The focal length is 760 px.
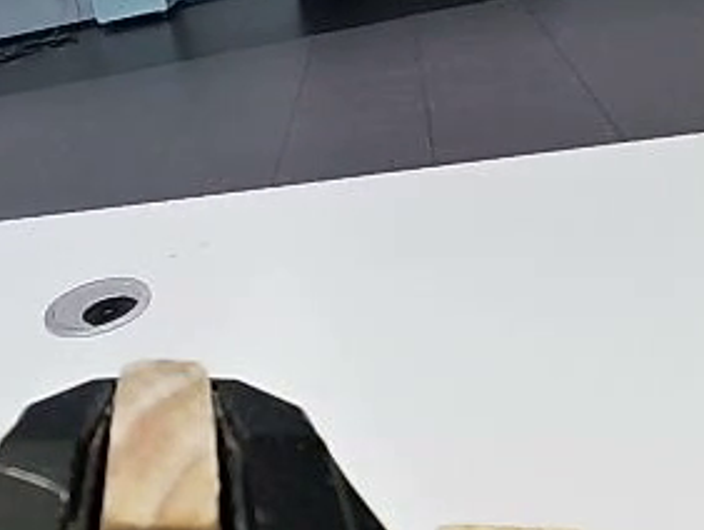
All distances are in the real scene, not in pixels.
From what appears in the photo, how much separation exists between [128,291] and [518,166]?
8.99 inches

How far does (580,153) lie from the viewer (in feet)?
1.522

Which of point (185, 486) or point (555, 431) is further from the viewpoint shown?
point (555, 431)

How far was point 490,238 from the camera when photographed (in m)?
0.394

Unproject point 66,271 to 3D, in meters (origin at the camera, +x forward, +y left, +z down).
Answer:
(0.420, 0.165, 0.002)

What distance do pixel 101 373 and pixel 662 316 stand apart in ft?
0.753

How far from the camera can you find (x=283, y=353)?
0.328 metres

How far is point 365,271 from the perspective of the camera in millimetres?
381

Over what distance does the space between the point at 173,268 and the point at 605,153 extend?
0.787 ft

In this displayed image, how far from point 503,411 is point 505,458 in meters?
0.025

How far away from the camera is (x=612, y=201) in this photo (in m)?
0.412

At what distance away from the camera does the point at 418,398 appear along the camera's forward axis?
0.293 meters

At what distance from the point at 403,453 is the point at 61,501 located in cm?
21.1

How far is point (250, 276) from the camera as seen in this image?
15.34 inches

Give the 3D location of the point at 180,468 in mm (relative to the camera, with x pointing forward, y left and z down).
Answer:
(73, 17, 20)

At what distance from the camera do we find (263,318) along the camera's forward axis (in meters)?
0.355

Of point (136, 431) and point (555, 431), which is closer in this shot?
point (136, 431)

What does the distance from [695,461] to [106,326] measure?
0.814 feet

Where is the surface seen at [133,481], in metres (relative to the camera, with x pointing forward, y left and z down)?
(0.070, 0.021, 0.021)

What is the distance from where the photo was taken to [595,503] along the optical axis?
0.242m
